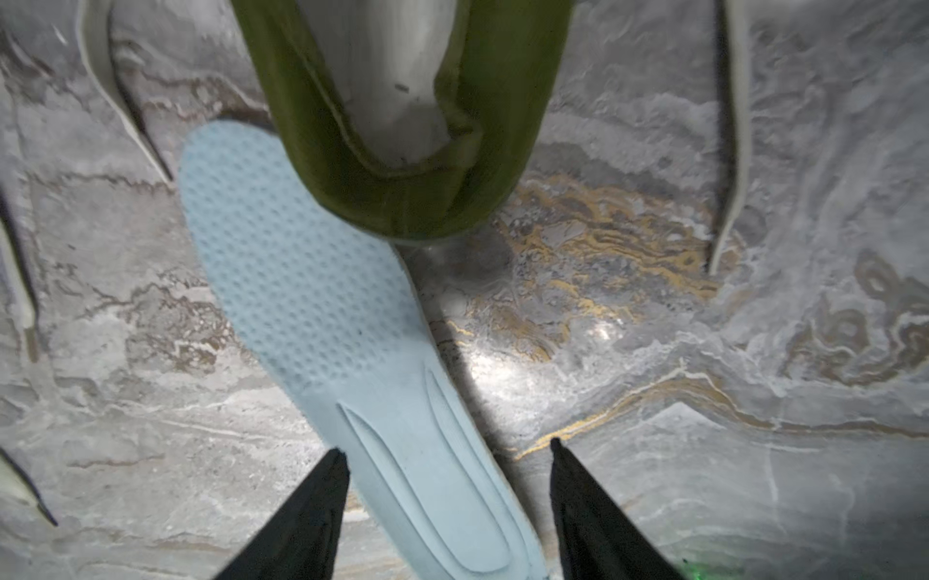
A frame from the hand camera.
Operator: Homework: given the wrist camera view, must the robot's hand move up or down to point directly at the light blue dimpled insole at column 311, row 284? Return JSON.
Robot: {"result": "up"}
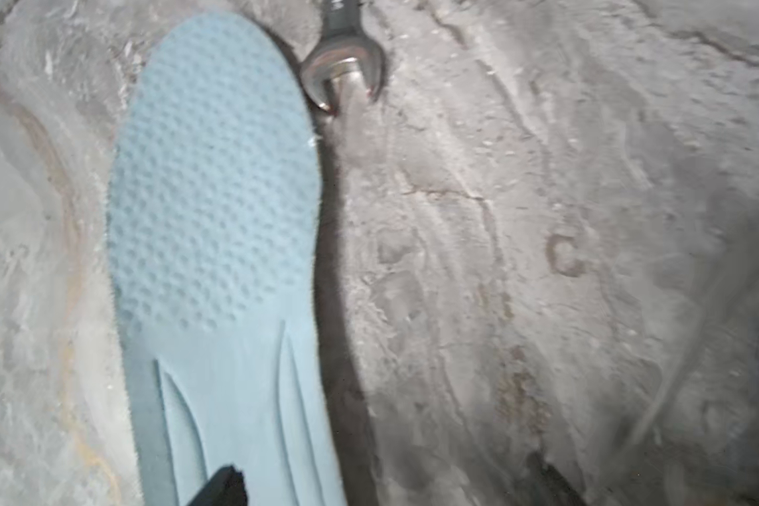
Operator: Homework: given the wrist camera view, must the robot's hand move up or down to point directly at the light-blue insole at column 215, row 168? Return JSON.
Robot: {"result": "up"}
